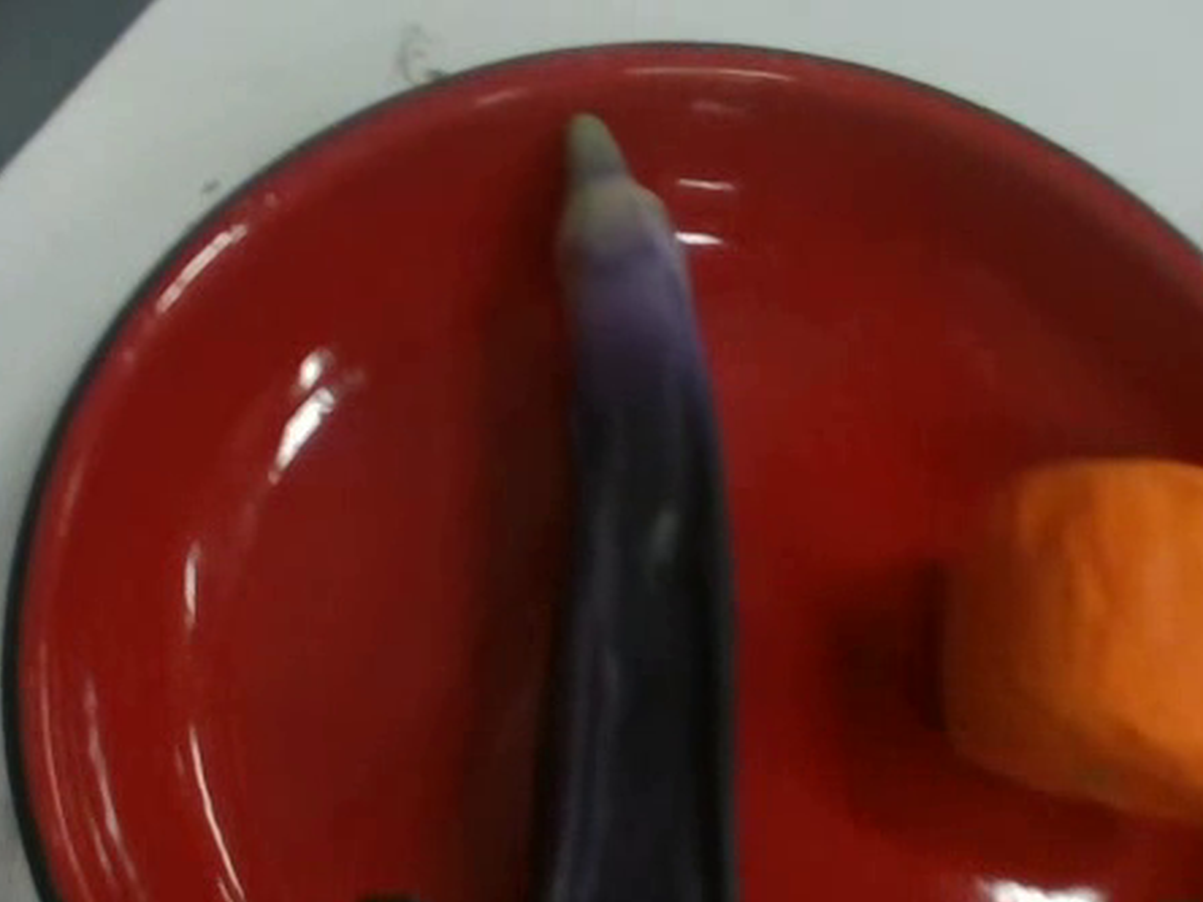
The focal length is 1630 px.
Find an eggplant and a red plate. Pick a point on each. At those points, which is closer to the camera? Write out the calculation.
Eggplant: pixel (635, 887), depth: about 25.8 cm
Red plate: pixel (299, 524), depth: about 31.8 cm
Comparison: 25.8 < 31.8
Answer: eggplant
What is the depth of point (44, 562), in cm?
28.4
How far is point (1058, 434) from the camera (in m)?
0.331
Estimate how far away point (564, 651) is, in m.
0.280
